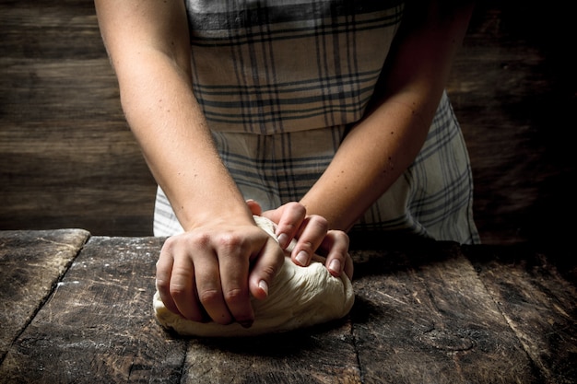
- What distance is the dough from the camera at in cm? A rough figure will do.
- It's 72 cm away.
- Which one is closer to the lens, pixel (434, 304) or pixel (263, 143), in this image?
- Pixel (434, 304), by the look of it.
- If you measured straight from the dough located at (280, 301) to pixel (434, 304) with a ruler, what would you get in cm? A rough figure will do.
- Best guess: 13 cm.
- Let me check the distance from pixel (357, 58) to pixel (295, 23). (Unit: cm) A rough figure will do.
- Somewhere around 7 cm.
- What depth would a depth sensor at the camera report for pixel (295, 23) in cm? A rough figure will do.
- The depth is 87 cm.
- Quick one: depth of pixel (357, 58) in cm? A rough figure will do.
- Looks like 89 cm.
